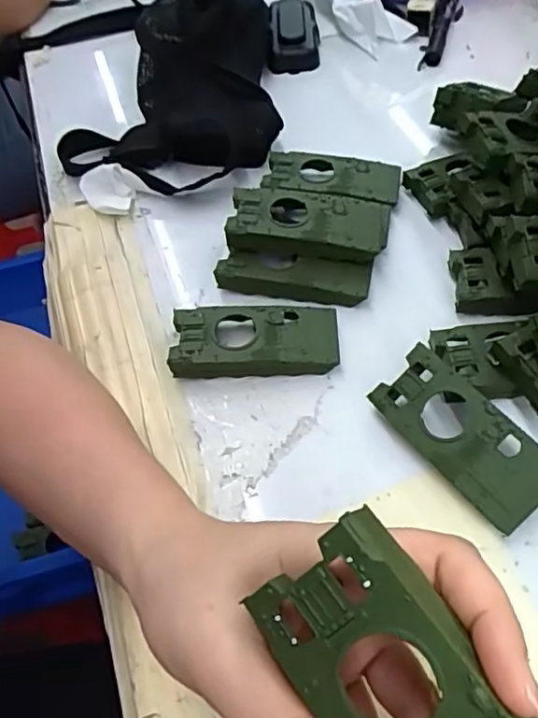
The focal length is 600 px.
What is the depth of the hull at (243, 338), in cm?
38.0
